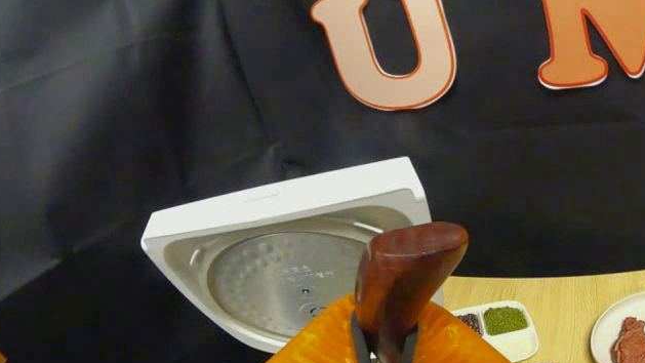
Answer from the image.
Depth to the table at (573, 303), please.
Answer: Close to 40.7 centimetres.
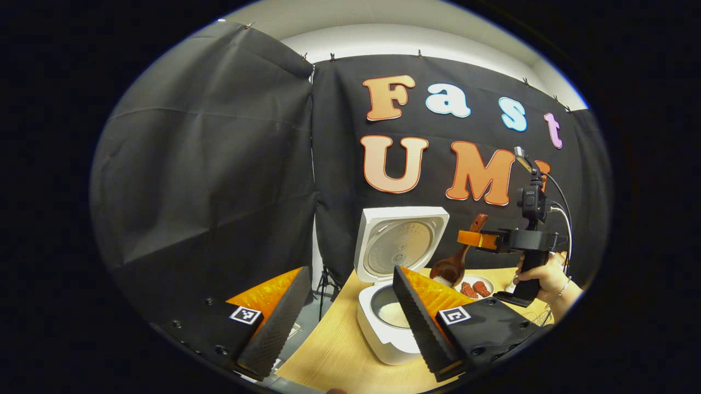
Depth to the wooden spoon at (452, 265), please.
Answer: Close to 29.4 centimetres.
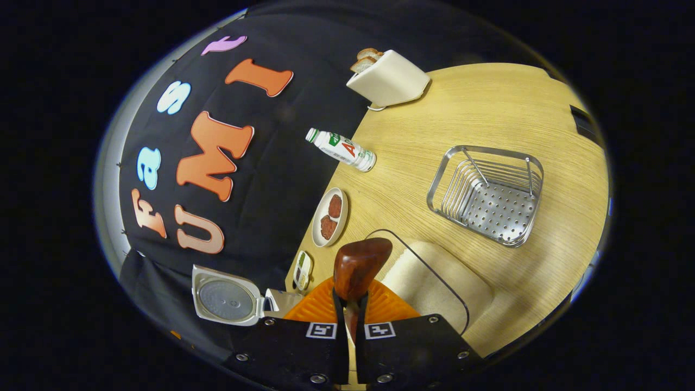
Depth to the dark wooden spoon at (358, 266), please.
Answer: Close to 8.1 centimetres.
